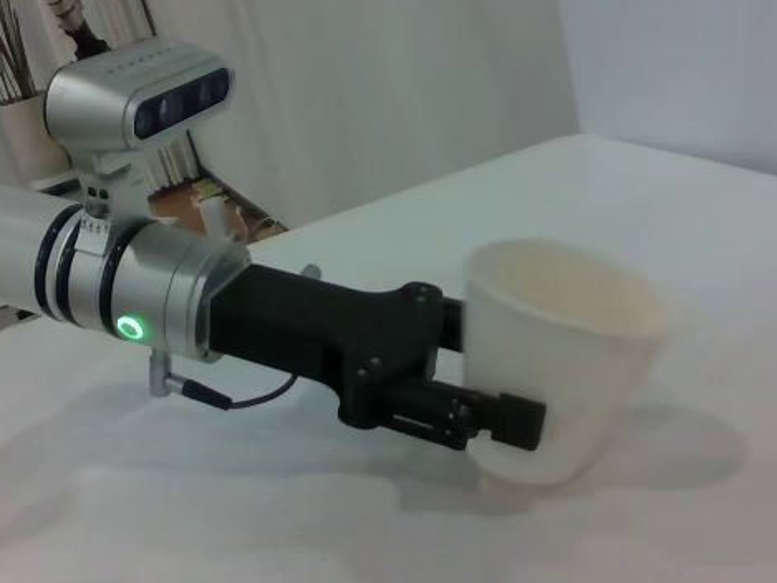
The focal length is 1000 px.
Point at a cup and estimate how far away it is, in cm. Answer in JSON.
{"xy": [567, 328], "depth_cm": 36.3}
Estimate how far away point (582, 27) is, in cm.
84.7
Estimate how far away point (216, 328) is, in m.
0.414
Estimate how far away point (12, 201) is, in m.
0.436
